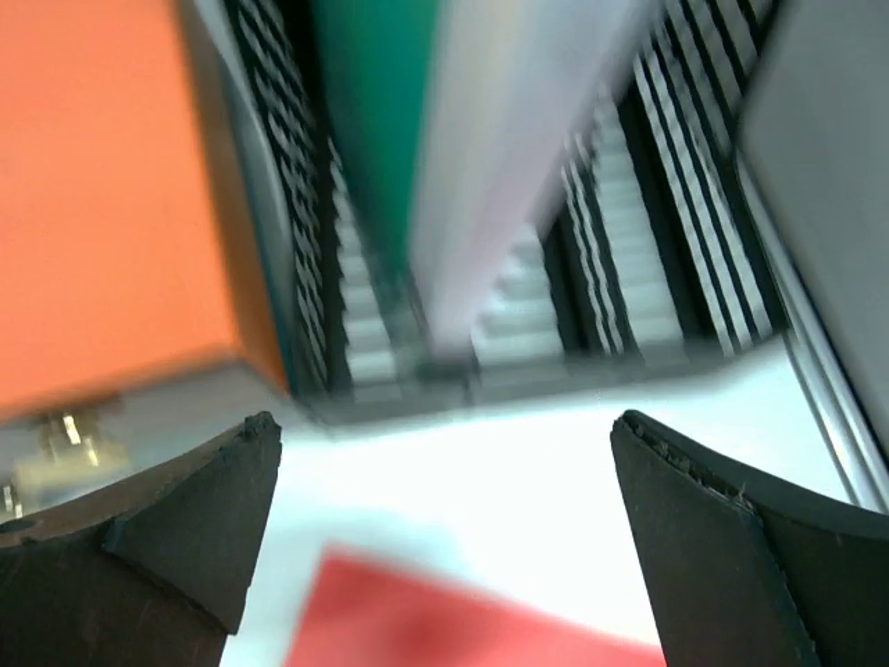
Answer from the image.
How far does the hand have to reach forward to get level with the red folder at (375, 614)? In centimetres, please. 0.5
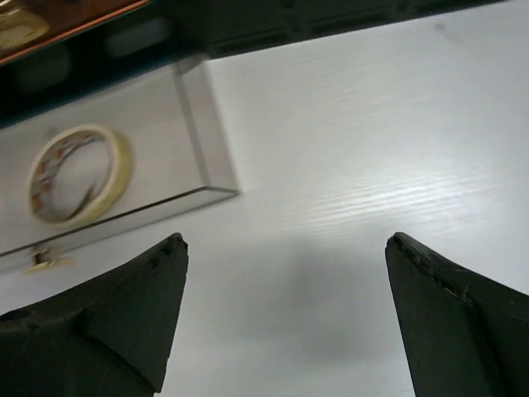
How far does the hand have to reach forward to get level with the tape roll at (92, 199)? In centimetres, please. 13.9
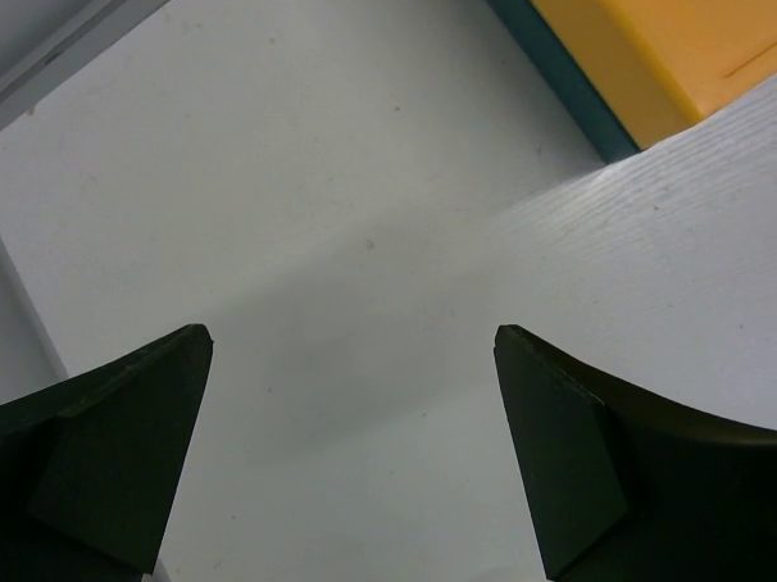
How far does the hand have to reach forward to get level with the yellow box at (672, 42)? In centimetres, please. 9.2
